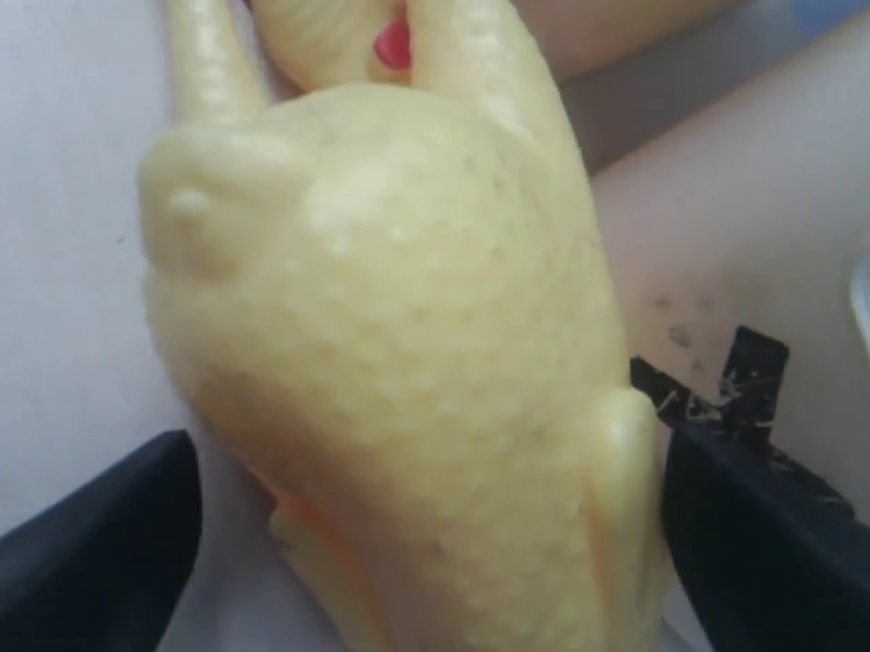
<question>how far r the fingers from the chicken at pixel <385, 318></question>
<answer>It measures 43 mm.</answer>
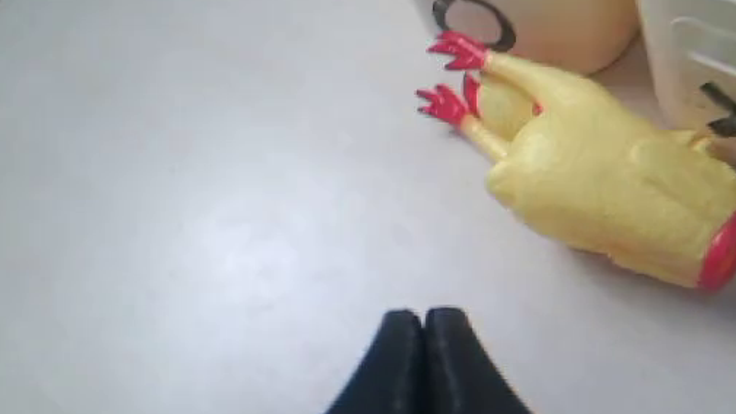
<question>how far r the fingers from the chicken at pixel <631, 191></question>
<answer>It measures 240 mm.</answer>
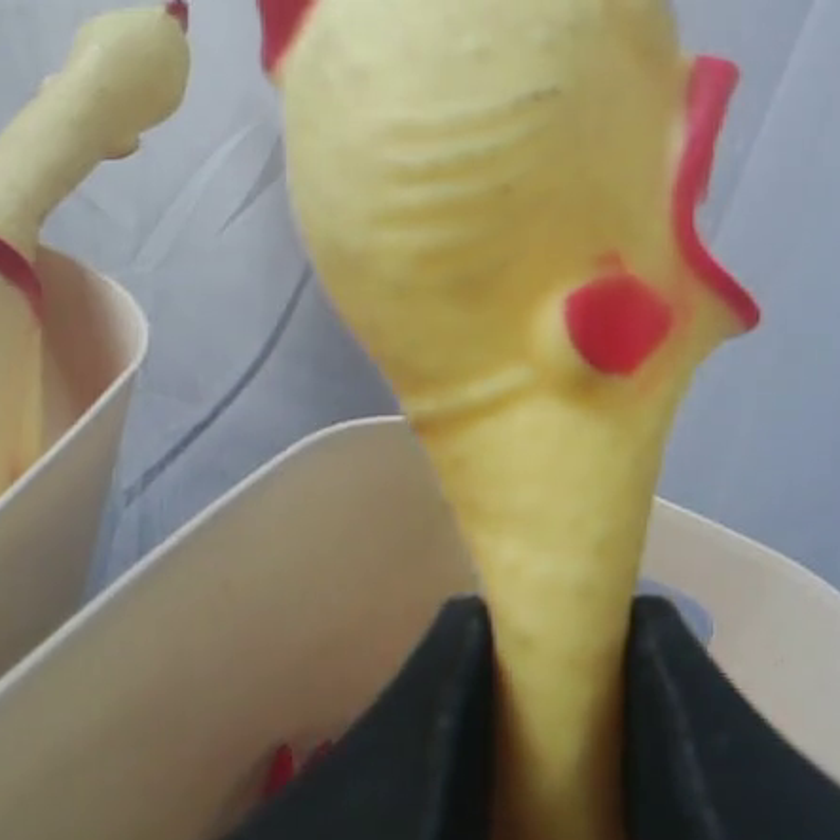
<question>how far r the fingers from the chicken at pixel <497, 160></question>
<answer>It measures 66 mm.</answer>
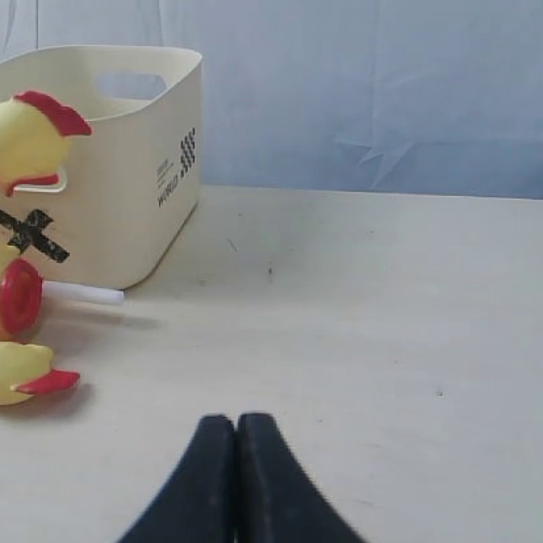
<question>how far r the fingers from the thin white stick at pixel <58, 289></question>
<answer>It measures 409 mm.</answer>
